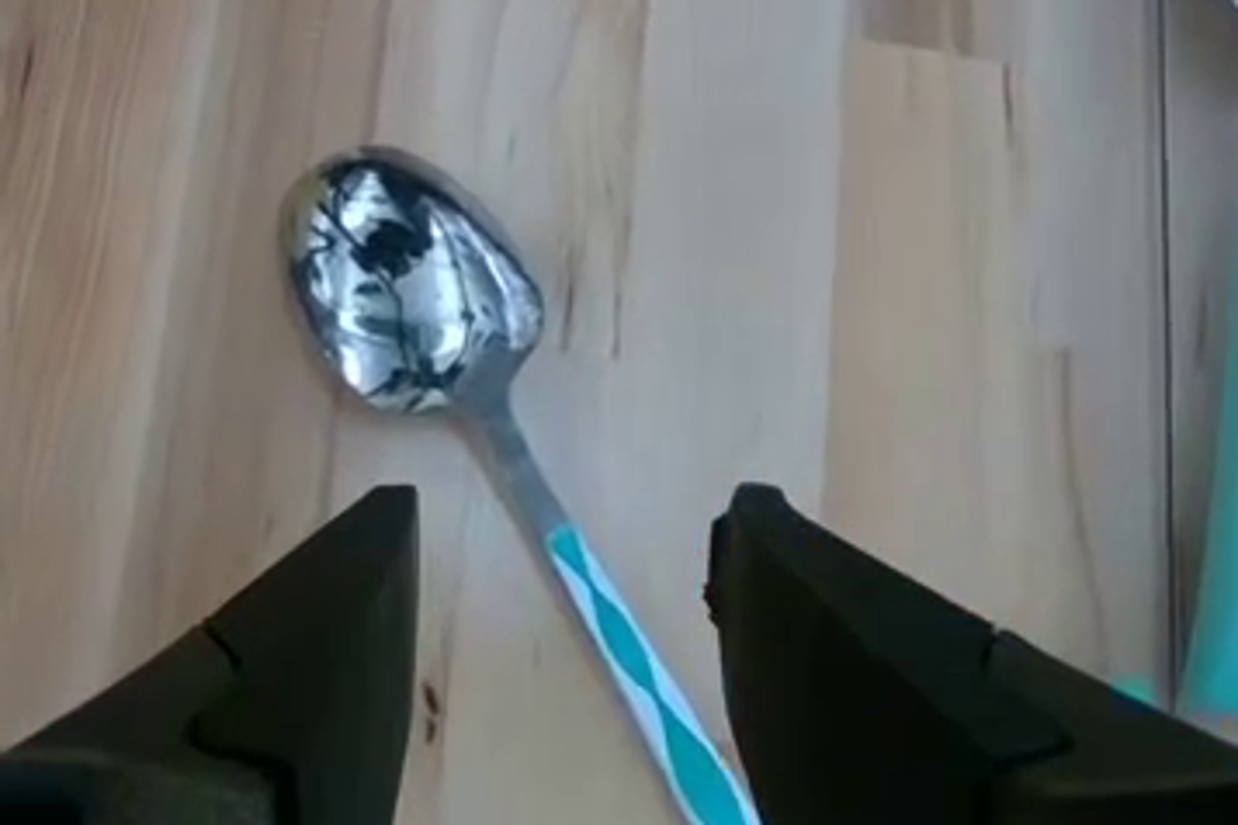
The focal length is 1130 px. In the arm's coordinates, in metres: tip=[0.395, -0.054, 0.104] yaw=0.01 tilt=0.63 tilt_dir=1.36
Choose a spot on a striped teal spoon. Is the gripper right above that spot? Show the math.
Striped teal spoon: at (514, 459)
Where the gripper would land: (427, 591)
Gap right in the image ≈ 0.015 m
Gap up in the image ≈ 0.023 m
Image right, in the arm's axes = (cos(yaw), sin(yaw)) = (cos(0.01), sin(0.01)) = (1.000, 0.010)
Image up, in the arm's axes = (-sin(yaw), cos(yaw)) = (-0.010, 1.000)
Move = gap right · image right + gap up · image up = 0.015 · (1.000, 0.010) + 0.023 · (-0.010, 1.000) = (0.015, 0.023) m
New position = tip + move = (0.395, -0.054) + (0.015, 0.023) = (0.410, -0.031) m
Length of the move = √(0.015² + 0.023²) = 0.027 m
Lined up (within 0.02 m)? 0.027 ≥ 0.02, so no
